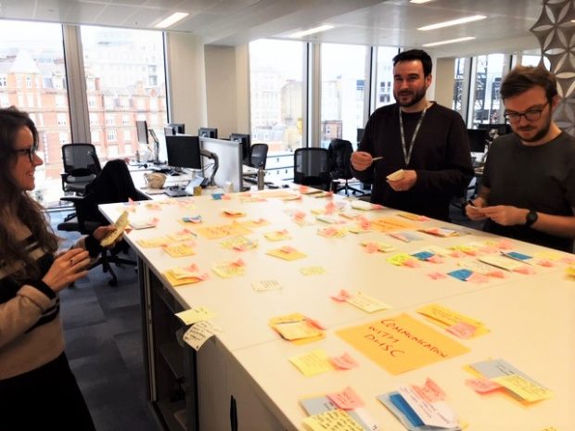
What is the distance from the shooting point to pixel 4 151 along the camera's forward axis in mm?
1321

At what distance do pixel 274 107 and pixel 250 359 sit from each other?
27.3ft

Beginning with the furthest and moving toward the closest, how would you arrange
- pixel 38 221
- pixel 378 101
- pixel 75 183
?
1. pixel 378 101
2. pixel 75 183
3. pixel 38 221

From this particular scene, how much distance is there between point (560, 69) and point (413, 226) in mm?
2928

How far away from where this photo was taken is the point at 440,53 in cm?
980

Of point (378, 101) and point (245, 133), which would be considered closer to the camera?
point (245, 133)

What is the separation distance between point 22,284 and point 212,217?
3.68 feet

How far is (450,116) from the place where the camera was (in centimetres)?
236

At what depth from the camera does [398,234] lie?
6.31 feet

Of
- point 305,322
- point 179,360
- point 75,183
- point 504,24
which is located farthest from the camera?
point 504,24

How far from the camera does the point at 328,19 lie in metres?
6.32

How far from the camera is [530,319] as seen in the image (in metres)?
1.16

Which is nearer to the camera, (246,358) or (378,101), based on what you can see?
(246,358)

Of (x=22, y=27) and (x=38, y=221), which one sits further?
(x=22, y=27)

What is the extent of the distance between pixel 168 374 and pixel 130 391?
0.39 metres

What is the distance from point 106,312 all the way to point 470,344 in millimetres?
3042

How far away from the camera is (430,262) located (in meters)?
1.60

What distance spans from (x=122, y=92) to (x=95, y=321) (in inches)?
198

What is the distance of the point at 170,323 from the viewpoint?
2.17 m

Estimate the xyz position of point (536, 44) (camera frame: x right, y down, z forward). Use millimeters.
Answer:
(4869, -3355, 8742)

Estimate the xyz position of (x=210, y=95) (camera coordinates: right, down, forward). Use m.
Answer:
(-1.33, -2.10, 7.78)

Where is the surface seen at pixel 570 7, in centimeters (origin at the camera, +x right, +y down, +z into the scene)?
(246, -180, 388)

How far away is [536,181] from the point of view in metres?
1.78
